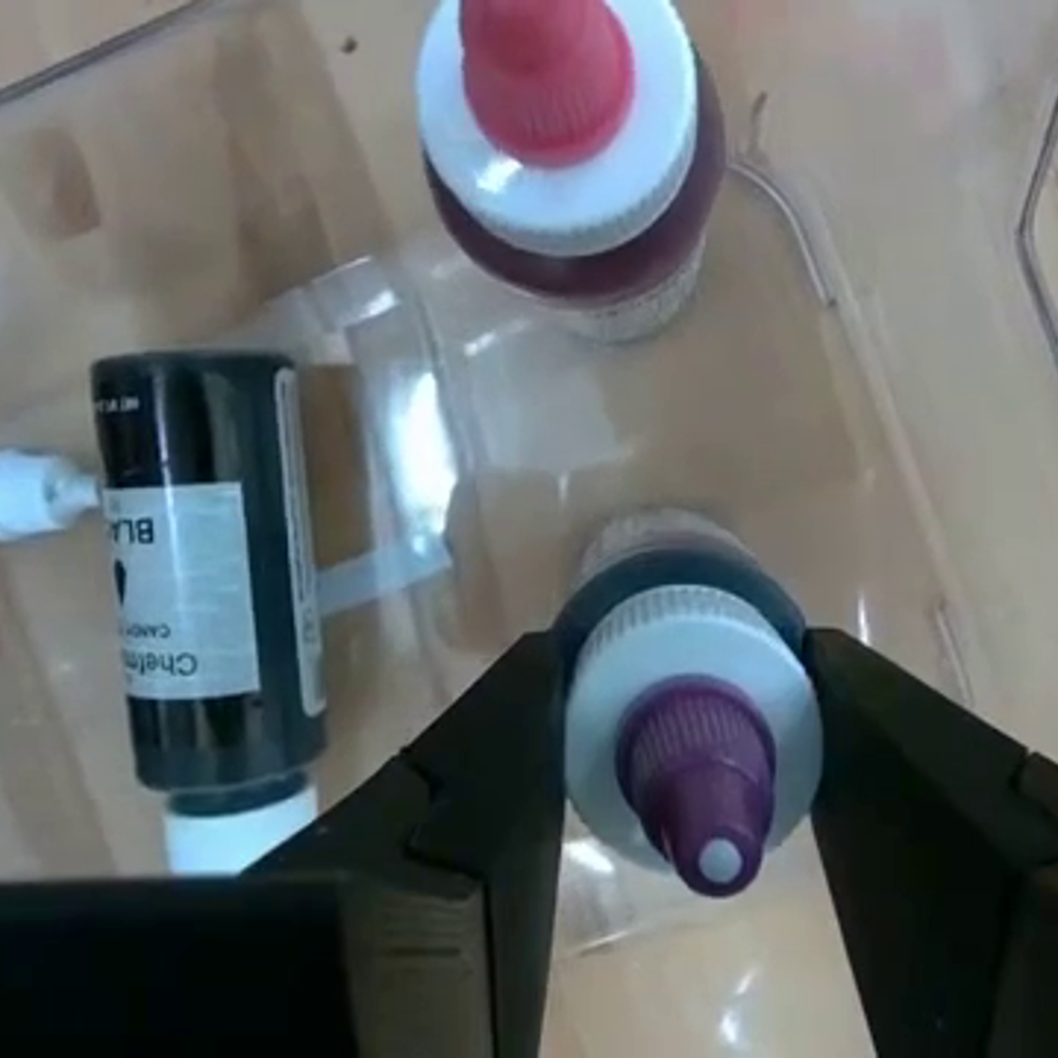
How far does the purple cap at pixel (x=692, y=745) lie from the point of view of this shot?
Close to 3.4in.
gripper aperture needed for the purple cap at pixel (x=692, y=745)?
0.5in or so.
